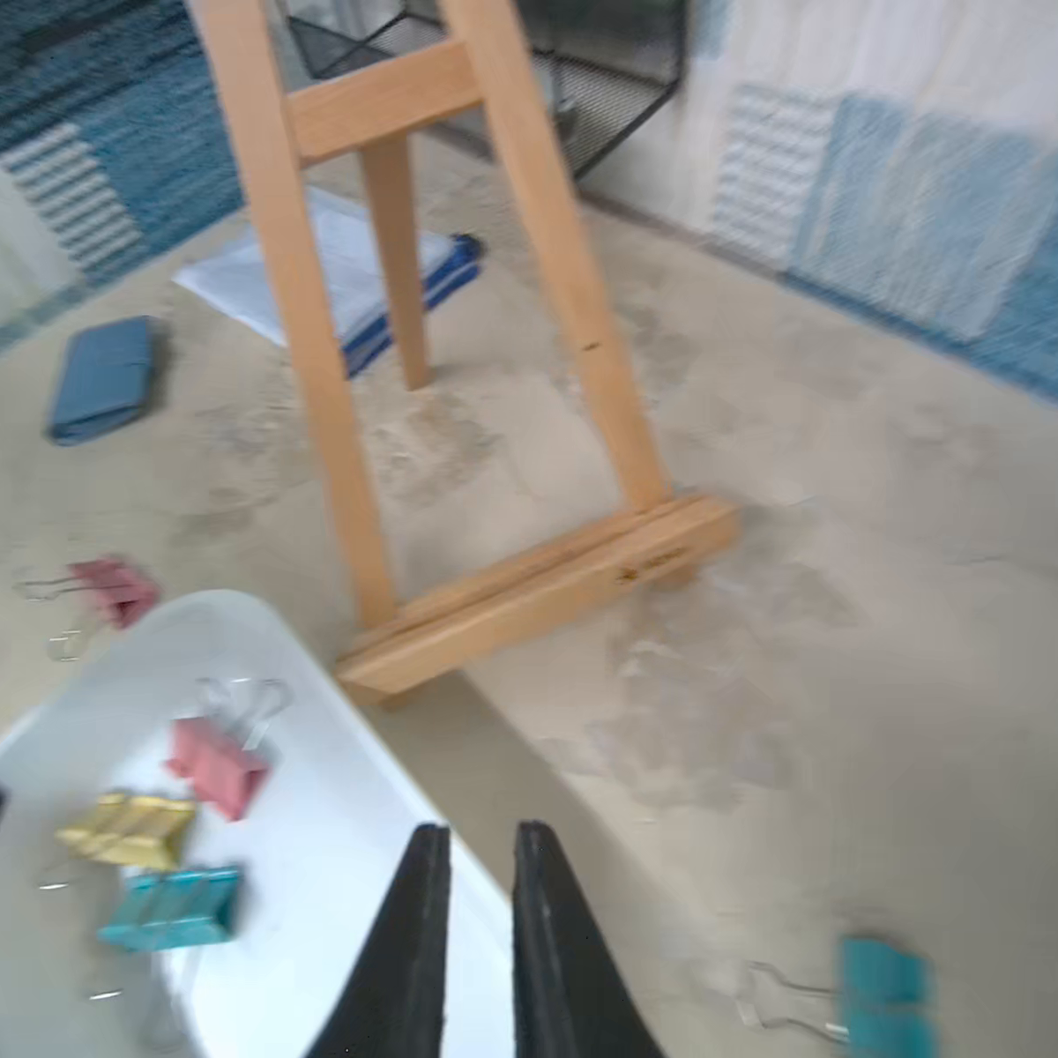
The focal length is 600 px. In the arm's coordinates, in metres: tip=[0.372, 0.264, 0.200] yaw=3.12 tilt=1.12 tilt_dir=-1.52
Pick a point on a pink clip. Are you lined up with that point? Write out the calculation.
Pink clip: at (223, 773)
Going straight down, the gripper lands at: (545, 951)
Gap right in the picture ≈ -0.149 m
Gap up in the picture ≈ 0.066 m
Picture right, in the arm's axes = (cos(yaw), sin(yaw)) = (cos(3.12), sin(3.12)) = (-1.000, 0.022)
Picture up, in the arm's axes = (-sin(yaw), cos(yaw)) = (-0.022, -1.000)
Move = gap right × picture right + gap up × picture up = -0.149 × (-1.000, 0.022) + 0.066 × (-0.022, -1.000) = (0.148, -0.069) m
Target = tip + move = (0.372, 0.264) + (0.148, -0.069) = (0.520, 0.195) m
Distance to move = √(0.148² + (-0.069)²) = 0.163 m
Lined up (within 0.02 m)? 0.163 ≥ 0.02, so no
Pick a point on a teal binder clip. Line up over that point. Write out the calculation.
Teal binder clip: at (176, 909)
Going straight down, the gripper lands at: (545, 951)
Gap right in the picture ≈ -0.158 m
Gap up in the picture ≈ 0.014 m
Picture right, in the arm's axes = (cos(yaw), sin(yaw)) = (cos(3.12), sin(3.12)) = (-1.000, 0.022)
Picture up, in the arm's axes = (-sin(yaw), cos(yaw)) = (-0.022, -1.000)
Move = gap right × picture right + gap up × picture up = -0.158 × (-1.000, 0.022) + 0.014 × (-0.022, -1.000) = (0.158, -0.017) m
Target = tip + move = (0.372, 0.264) + (0.158, -0.017) = (0.530, 0.247) m
Distance to move = √(0.158² + (-0.017)²) = 0.159 m
Lined up before moving (within 0.02 m)? 0.159 ≥ 0.02, so no
